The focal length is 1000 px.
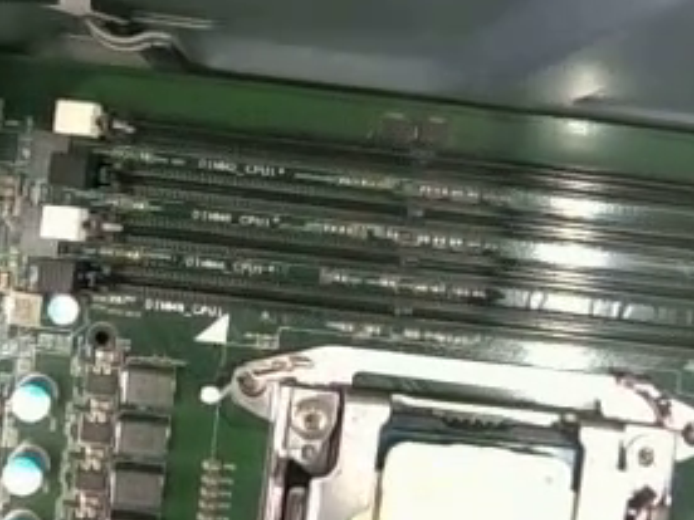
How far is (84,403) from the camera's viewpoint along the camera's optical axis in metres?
0.21

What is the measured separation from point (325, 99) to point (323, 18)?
46mm

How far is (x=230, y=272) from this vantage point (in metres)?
0.21

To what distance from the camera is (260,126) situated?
20.9 centimetres

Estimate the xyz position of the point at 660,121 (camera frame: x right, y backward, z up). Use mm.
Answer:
(62, -212, 28)

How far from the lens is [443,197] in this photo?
21.6 cm

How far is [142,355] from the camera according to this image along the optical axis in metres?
0.21

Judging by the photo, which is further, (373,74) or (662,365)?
(662,365)

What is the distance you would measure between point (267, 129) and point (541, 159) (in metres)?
0.06

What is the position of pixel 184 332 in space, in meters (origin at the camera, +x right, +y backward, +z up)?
(-0.035, -0.209, -0.015)

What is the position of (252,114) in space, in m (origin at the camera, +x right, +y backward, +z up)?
(-0.020, -0.209, 0.031)

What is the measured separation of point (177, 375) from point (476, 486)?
0.07 m

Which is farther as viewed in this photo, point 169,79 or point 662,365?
point 662,365

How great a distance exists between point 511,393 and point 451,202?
0.139ft

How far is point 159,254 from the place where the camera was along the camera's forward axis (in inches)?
8.12

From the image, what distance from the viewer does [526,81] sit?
19.0cm

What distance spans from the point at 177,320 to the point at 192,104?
0.05 meters

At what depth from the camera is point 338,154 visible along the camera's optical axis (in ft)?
0.69

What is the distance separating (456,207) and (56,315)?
0.09 metres

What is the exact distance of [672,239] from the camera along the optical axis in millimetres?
224
